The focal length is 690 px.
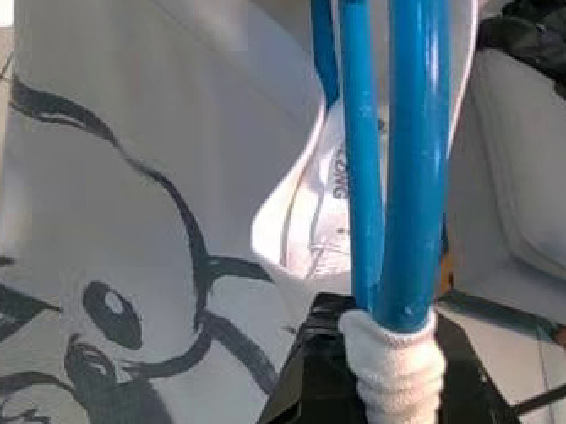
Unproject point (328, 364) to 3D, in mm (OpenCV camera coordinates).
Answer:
(5, 17, 78)

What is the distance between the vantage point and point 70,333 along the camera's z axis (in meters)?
0.271

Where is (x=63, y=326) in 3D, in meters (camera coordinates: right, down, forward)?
(-0.087, 0.046, 0.272)

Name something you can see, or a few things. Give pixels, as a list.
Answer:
- hanger (414, 86)

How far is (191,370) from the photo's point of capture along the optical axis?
0.211m

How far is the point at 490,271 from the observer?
0.957 m

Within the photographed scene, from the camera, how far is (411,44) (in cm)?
6.5

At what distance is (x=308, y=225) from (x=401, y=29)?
0.248 feet

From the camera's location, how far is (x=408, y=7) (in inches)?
2.59

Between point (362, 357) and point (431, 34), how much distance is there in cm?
3.4

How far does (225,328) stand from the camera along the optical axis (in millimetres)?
185

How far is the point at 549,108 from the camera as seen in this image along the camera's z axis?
1.027 metres

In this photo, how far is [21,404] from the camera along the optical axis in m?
0.325
